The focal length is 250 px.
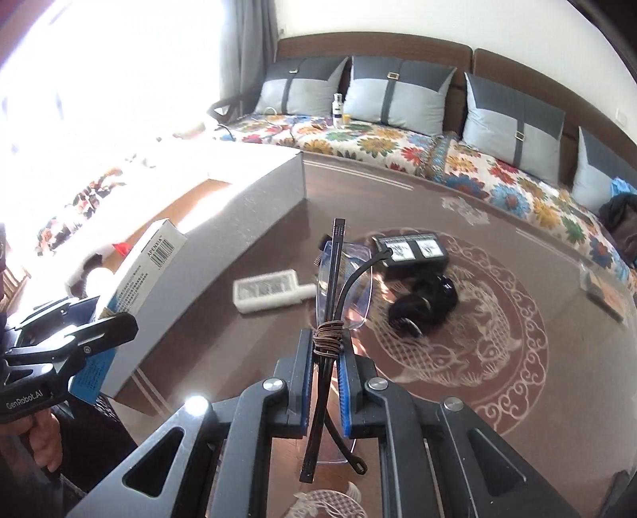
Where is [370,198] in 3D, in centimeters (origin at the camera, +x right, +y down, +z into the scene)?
(9.5, -15.1, 46.8)

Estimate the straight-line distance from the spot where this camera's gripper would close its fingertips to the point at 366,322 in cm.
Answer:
17.1

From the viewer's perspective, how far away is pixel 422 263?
31.0 centimetres

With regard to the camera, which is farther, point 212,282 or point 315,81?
point 315,81

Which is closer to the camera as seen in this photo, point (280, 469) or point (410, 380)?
point (280, 469)

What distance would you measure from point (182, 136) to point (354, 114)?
1.036 meters

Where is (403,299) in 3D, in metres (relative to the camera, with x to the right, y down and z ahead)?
(0.090, 0.028, 0.260)

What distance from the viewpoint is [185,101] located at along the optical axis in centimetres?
123.1

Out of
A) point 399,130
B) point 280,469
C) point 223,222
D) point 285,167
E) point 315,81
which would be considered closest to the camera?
point 280,469

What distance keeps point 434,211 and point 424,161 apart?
44.3cm

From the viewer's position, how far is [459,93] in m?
0.855

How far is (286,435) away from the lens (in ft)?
0.209

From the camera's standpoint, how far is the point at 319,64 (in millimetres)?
1073

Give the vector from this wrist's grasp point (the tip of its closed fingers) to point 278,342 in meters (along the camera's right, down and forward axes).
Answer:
(-0.052, 0.044, 0.147)

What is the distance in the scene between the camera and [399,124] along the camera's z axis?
1009 millimetres

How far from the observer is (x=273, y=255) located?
0.371m

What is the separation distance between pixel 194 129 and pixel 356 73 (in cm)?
106.2

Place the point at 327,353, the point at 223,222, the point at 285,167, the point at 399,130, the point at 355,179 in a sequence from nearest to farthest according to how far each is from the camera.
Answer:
the point at 327,353, the point at 223,222, the point at 285,167, the point at 355,179, the point at 399,130

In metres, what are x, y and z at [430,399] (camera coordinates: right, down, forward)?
(0.116, 0.135, 0.221)

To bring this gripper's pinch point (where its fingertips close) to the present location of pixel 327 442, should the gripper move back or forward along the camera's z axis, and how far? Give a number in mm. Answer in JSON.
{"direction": "forward", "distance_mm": 72}

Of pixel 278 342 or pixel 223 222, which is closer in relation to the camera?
pixel 278 342

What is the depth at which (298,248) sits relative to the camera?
37.9 cm

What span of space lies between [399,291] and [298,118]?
4.142ft

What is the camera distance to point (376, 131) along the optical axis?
977 millimetres

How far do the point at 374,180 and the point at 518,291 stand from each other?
37.9 cm

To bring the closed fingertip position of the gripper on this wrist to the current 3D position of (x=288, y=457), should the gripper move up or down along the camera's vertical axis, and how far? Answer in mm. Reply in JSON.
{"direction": "down", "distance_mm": 144}

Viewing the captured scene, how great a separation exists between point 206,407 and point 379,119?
1322 mm
